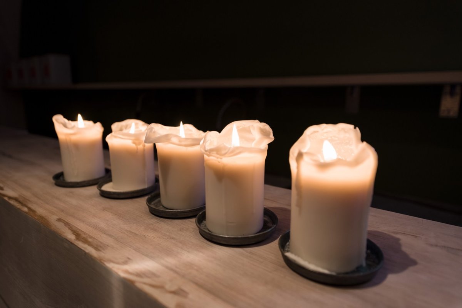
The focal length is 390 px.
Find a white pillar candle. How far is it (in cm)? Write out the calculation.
Position in the image: (330, 198)
Edge pixels: (328, 271), (333, 124)
Apparent size = sqrt((333 - 328)^2 + (271 - 124)^2) = 147 px
True size: about 13.4 cm
Depth = focal length * true size / apparent size = 390 * 13.4 / 147 = 35.6 cm
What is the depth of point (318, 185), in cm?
34.6
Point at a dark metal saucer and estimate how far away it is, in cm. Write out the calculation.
Position in the image: (340, 277)
Edge pixels: (283, 259), (378, 270)
Apparent size = sqrt((378 - 283)^2 + (270 - 259)^2) = 96 px
True size: about 8.7 cm
Depth = focal length * true size / apparent size = 390 * 8.7 / 96 = 35.3 cm
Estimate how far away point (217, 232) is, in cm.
43.2
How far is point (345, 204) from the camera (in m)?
0.344
